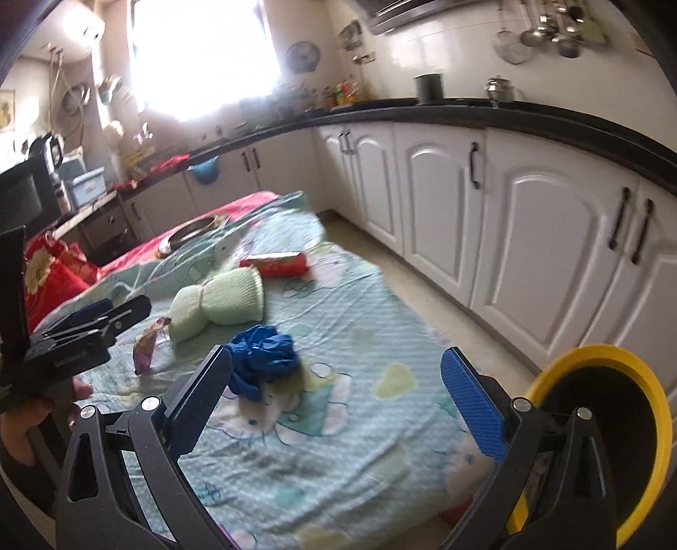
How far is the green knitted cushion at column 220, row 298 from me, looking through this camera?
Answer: 27.5 cm
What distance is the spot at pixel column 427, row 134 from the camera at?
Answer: 66.0 cm
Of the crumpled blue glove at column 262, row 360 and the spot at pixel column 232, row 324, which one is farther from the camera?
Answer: The spot at pixel column 232, row 324
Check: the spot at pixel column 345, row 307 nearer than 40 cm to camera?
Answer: Yes
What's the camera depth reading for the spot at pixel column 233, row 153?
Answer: 131.4 cm
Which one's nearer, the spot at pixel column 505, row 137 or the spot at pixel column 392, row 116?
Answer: The spot at pixel column 505, row 137
